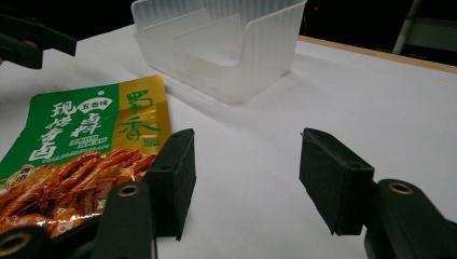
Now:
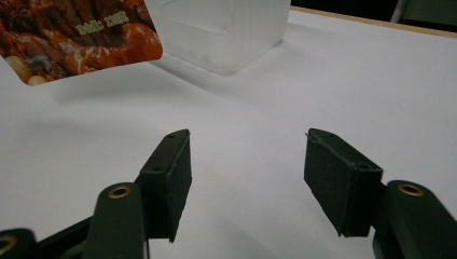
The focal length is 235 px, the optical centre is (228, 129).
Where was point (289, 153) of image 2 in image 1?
[295, 187]
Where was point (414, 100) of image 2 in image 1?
[418, 136]
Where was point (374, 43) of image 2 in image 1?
[378, 76]
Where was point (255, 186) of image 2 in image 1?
[263, 220]
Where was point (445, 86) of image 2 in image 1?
[448, 123]
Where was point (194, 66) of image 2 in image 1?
[204, 94]
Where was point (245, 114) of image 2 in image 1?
[253, 146]
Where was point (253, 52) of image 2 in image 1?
[261, 83]
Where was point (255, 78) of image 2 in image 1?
[263, 108]
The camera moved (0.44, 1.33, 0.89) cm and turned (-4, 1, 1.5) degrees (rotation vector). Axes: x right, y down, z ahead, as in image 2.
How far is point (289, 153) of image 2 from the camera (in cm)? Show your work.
Match in image 1: (295, 187)
Lens distortion: small
Corrected for the turn = (295, 187) rotated by (4, -1, -1.5) degrees = (291, 168)
Parallax in y = 168 - 153 = 15 px
Pixels from centre = 168 - 129 = 39 px
Depth = (focal length * move down - pixels from centre * move ahead) / parallax = (235 * 1.33 - 39 * 0.89) / 15 = (312.55 - 34.71) / 15 = 277.84 / 15 = 18.5 cm
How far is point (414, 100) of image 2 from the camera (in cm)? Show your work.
Match in image 1: (418, 136)
Lens distortion: small
Corrected for the turn = (418, 136) rotated by (4, -1, -1.5) degrees = (411, 115)
Parallax in y = 115 - 100 = 15 px
Pixels from centre = 115 - 129 = -14 px
Depth = (focal length * move down - pixels from centre * move ahead) / parallax = (235 * 1.33 - (-14) * 0.89) / 15 = (312.55 - (-12.46)) / 15 = 325.01 / 15 = 21.7 cm
